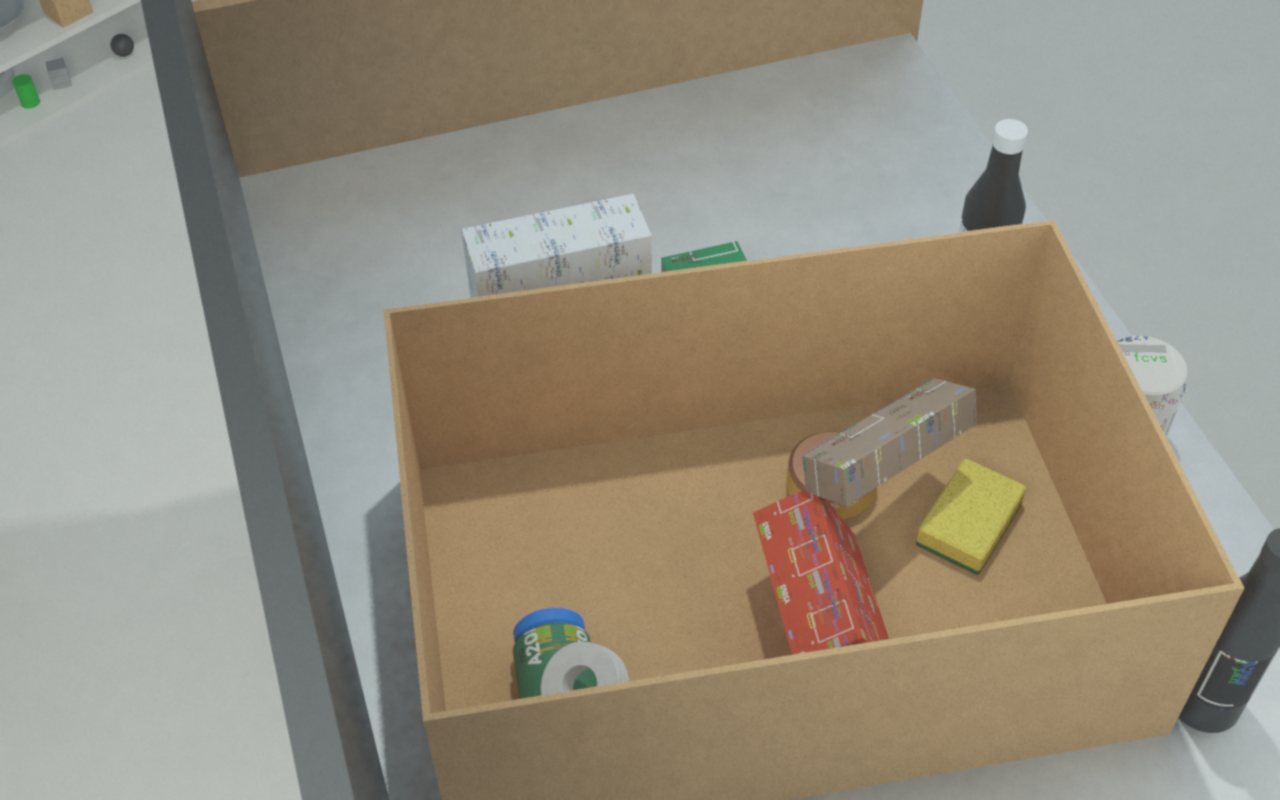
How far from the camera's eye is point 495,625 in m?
1.374

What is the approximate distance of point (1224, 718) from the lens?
50.48 inches

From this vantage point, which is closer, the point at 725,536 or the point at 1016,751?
the point at 1016,751

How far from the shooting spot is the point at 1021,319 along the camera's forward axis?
1.479 meters

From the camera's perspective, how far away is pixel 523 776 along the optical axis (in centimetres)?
115.6

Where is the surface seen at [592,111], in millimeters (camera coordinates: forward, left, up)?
(1840, 56, 342)

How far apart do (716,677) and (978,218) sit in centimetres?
62.2

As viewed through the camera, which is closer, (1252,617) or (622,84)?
(1252,617)

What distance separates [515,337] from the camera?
4.508 feet

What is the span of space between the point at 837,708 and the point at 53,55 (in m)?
2.325

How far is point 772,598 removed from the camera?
4.558 feet

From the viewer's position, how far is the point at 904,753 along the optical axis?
1.239 meters

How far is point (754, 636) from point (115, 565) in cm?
116.3

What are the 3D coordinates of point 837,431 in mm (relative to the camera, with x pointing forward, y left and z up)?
(1514, -193, -31)

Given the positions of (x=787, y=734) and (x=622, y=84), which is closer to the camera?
(x=787, y=734)

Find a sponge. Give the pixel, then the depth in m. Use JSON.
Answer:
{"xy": [971, 516], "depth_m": 1.412}

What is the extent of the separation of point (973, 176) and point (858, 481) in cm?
59.5

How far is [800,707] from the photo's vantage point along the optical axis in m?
1.151
